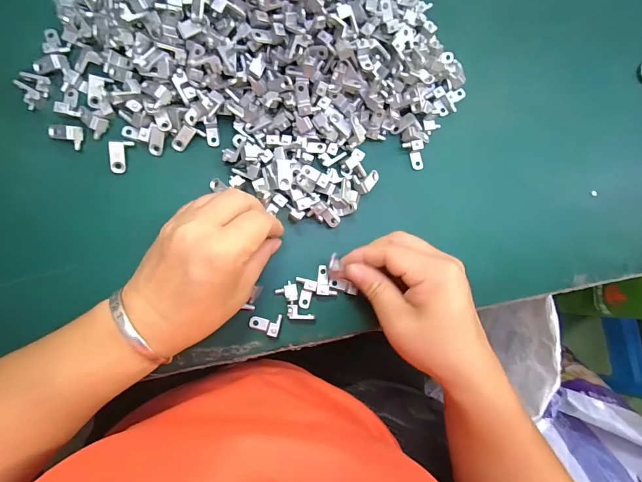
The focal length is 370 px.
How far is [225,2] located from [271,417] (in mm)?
291

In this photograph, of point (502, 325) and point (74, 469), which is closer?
point (74, 469)

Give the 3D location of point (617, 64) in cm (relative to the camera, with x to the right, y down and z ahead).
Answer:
(28.7, -17.1, 35.5)

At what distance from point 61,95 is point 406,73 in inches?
10.43

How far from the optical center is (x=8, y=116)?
26.8 centimetres

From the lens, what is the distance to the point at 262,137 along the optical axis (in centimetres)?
28.7

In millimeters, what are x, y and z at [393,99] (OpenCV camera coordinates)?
(58, -114, 296)

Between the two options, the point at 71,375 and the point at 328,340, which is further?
the point at 328,340

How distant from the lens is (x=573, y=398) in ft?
1.79

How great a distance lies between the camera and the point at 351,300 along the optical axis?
299 mm

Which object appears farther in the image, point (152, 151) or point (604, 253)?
point (604, 253)

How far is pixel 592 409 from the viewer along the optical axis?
53.9 cm

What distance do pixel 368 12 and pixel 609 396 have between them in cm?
71.9

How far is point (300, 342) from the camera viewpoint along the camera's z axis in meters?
0.29

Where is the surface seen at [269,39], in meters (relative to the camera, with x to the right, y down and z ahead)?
(-0.038, -0.148, 0.271)

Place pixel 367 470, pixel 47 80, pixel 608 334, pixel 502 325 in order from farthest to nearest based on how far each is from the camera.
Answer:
pixel 608 334 > pixel 502 325 > pixel 47 80 > pixel 367 470

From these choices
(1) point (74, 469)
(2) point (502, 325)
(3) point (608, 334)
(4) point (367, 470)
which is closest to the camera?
(1) point (74, 469)

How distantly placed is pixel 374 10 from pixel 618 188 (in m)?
0.28

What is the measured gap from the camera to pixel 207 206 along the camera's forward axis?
0.768 feet

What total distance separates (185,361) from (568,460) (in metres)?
0.62

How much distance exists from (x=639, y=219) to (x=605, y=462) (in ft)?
1.50

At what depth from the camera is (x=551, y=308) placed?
39.8cm

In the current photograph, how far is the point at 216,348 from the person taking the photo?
0.28 meters
